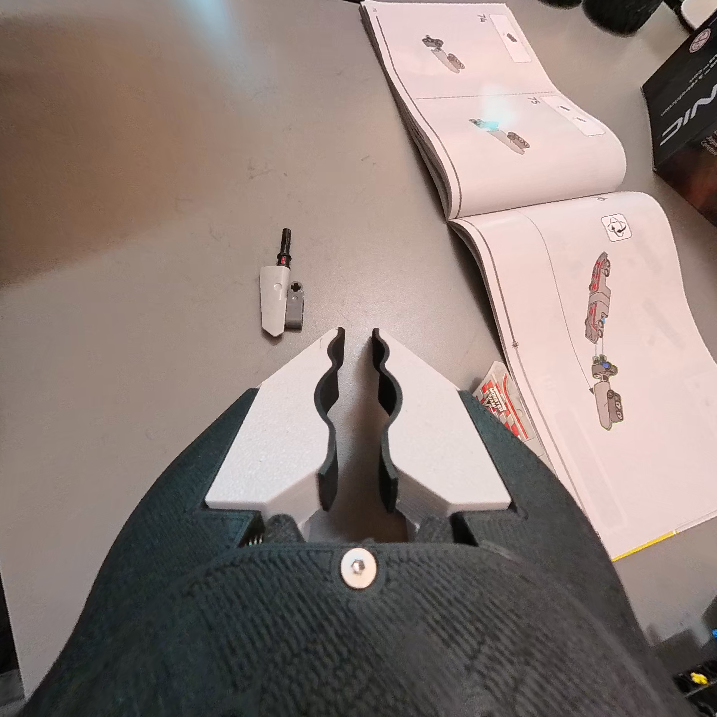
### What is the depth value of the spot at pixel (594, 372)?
about 16.5 cm

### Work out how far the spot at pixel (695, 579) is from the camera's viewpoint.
about 14.2 cm

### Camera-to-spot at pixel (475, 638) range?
about 4.2 cm

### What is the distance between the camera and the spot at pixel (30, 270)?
about 14.5 cm

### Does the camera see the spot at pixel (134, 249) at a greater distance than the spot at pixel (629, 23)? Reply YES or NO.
NO

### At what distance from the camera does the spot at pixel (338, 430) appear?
about 14.2 cm

